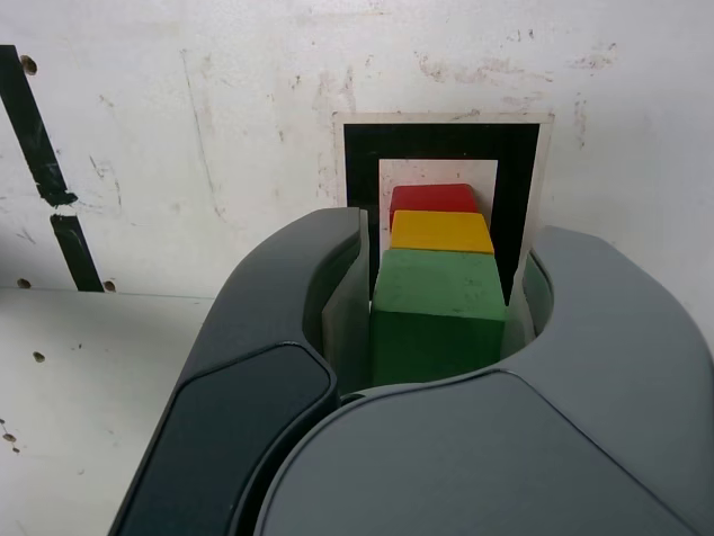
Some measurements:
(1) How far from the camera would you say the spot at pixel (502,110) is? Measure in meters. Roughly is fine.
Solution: It's 0.21m away.
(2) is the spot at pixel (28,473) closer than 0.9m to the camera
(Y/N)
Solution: Y.
